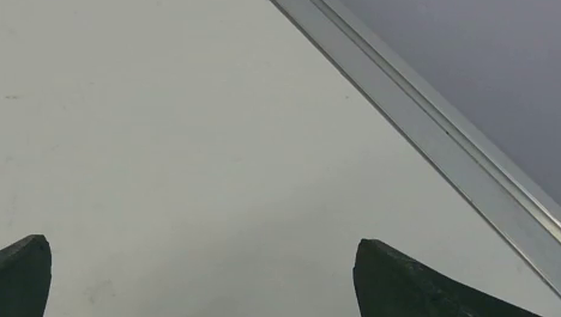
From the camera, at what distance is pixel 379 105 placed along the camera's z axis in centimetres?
32.6

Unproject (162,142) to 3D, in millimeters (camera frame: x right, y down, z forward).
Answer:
(-66, -9, 286)

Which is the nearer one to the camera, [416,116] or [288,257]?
[288,257]

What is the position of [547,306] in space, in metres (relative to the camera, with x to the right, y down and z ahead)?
(0.121, 0.068, 0.250)

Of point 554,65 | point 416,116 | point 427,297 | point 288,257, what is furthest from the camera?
point 416,116

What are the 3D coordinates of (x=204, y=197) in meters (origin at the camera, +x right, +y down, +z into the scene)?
(-0.040, 0.020, 0.267)

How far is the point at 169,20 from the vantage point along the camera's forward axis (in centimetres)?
34.8

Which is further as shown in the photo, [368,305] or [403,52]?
[403,52]

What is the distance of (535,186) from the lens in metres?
0.304

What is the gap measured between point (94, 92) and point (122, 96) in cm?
1.8

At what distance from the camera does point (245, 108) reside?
307mm

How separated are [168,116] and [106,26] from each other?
0.093 m

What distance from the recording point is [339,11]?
0.381 metres

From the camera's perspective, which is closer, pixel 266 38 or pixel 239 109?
pixel 239 109

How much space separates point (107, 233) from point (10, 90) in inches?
4.79

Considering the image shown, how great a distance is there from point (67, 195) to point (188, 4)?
16.8cm

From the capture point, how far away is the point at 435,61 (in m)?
0.357

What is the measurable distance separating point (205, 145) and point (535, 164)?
0.629 ft

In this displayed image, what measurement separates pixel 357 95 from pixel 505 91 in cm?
8.3

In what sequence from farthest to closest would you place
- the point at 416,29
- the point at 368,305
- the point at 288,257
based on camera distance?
the point at 416,29, the point at 288,257, the point at 368,305

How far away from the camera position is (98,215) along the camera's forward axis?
254 mm

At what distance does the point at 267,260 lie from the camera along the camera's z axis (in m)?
0.249

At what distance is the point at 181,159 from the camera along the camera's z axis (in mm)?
280
